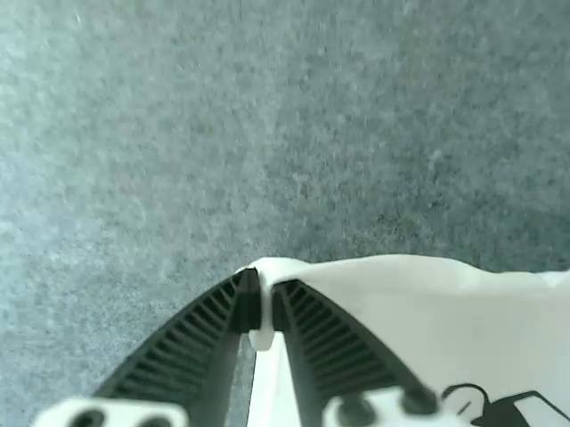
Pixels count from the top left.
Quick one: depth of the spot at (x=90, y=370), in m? Depth: 0.276 meters.
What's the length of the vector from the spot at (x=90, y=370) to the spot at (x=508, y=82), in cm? It comes to 35.8 centimeters.
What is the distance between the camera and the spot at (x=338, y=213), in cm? 28.4 centimeters.
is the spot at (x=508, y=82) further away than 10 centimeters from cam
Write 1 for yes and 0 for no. 1
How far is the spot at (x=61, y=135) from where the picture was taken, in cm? Roughly 30.8 centimeters.
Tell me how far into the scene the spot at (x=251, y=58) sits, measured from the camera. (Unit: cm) Looks like 30.7 centimeters.
